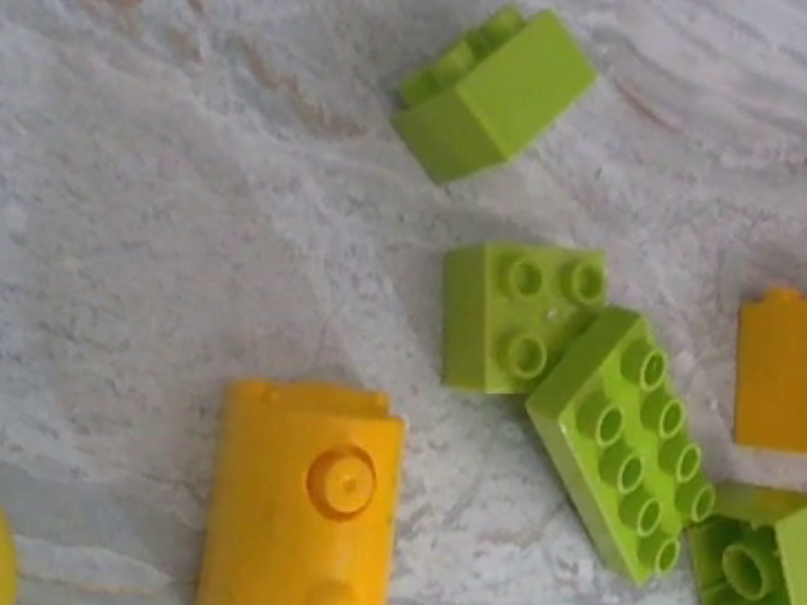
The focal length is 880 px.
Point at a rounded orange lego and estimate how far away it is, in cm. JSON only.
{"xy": [301, 523], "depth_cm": 15.2}
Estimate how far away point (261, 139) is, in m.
0.187
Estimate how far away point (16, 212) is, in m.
0.163
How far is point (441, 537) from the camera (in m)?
0.194
